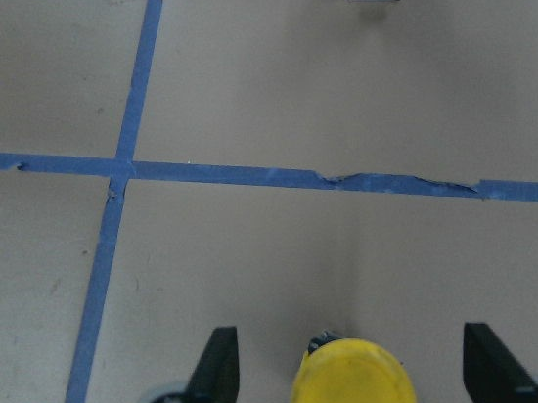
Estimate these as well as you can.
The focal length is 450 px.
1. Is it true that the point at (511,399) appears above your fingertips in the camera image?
No.
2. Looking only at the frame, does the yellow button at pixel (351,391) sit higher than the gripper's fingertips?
No.
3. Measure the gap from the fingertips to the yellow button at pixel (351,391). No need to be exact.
3 cm.
